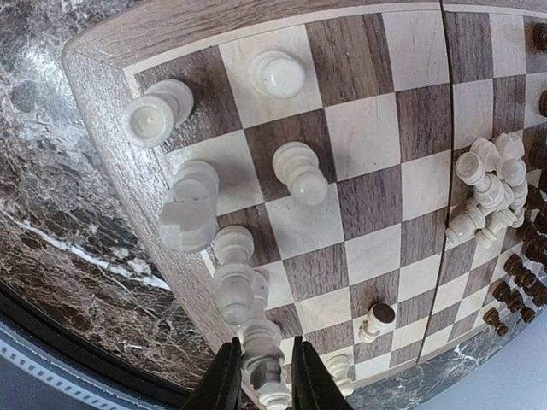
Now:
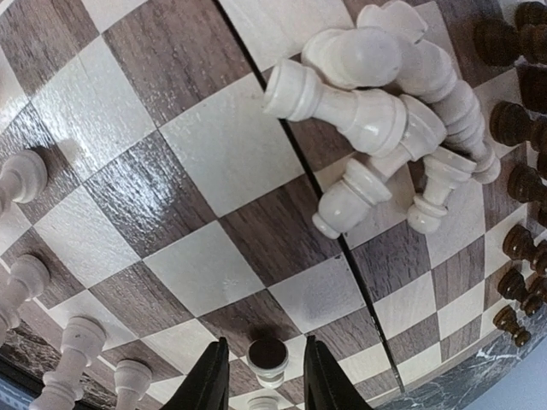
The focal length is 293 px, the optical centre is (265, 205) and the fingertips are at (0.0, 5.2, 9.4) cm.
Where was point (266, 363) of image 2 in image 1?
[384, 319]
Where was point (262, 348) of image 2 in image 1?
[381, 310]
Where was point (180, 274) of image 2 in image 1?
[361, 254]
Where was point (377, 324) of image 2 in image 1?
[433, 302]
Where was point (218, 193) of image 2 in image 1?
[409, 208]
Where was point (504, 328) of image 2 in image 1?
[491, 323]
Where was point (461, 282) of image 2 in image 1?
[479, 283]
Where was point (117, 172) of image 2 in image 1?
[365, 181]
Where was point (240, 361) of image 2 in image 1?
[351, 322]
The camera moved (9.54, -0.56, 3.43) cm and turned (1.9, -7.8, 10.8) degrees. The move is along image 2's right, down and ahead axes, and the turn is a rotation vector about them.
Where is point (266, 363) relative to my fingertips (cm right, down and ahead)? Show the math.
Same point in image 1: (384, 319)
Lens distortion: too large to triangulate
Depth ≈ 9.7 cm
Right of the camera ≈ 0.0 cm
Down from the camera ≈ 5.8 cm
Offset = (right, down, depth) - fingertips = (0.0, 5.8, 9.7) - (0.0, 5.2, 9.4) = (0.0, 0.6, 0.3) cm
If I closed now, would that point be between the fingertips? yes
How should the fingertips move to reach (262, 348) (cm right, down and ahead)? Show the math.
Same point in image 1: (381, 310)
Lens distortion: too large to triangulate
Depth ≈ 10.1 cm
Right of the camera ≈ -0.1 cm
Down from the camera ≈ 5.4 cm
Offset = (right, down, depth) - fingertips = (-0.1, 5.4, 10.1) - (0.0, 5.2, 9.4) = (-0.1, 0.2, 0.7) cm
If I closed now, would that point be between the fingertips? maybe
